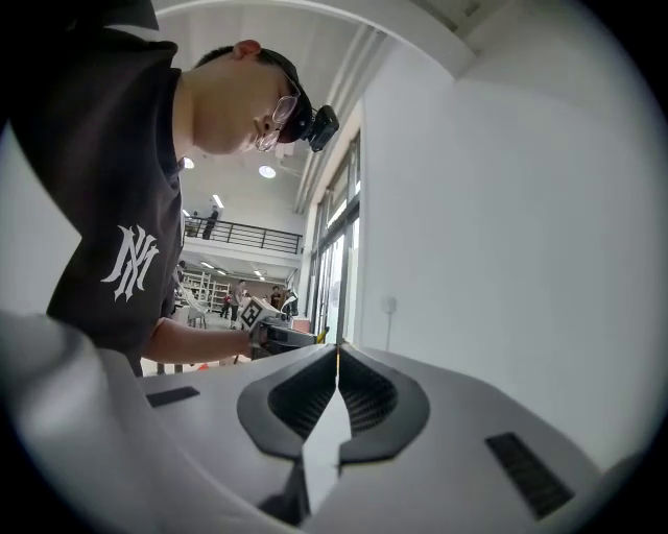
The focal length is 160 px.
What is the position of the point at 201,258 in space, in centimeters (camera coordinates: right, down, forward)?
(-575.4, -38.3, 546.1)

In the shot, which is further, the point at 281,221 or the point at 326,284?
the point at 281,221

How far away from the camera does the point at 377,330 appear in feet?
3.104

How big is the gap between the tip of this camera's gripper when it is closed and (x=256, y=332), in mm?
283

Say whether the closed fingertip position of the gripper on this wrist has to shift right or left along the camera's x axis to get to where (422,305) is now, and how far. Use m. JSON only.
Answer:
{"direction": "right", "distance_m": 0.401}

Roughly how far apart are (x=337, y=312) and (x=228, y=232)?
16.996 feet

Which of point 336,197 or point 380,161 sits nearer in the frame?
point 380,161

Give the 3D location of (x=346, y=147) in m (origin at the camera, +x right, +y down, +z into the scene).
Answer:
(0.189, -2.707, 3.054)

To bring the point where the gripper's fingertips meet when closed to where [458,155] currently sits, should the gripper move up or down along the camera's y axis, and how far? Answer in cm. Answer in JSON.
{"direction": "up", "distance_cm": 56.6}

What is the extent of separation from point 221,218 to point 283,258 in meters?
2.818

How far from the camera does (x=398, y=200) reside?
940mm

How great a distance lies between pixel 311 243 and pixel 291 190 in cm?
268.9

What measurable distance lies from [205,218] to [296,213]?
3623 mm

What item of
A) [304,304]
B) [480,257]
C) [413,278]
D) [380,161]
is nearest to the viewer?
[480,257]

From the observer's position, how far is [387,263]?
3.185 ft

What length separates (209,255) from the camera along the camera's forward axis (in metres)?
4.830

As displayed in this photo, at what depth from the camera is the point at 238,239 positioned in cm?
505.3

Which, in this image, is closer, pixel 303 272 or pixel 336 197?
pixel 336 197

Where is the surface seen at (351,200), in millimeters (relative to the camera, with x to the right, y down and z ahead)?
(209, -1025, 2312)

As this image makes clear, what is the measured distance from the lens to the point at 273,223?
555.8cm

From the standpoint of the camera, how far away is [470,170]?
481 mm

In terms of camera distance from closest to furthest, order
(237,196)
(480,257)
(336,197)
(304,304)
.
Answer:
1. (480,257)
2. (336,197)
3. (304,304)
4. (237,196)

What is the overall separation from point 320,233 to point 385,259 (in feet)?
12.271

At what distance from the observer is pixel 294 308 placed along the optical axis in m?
4.090

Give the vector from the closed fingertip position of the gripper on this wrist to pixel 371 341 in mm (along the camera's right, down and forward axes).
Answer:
(229, 442, 870)

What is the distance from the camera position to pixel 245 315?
1.095ft

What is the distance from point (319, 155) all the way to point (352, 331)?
13.337 feet
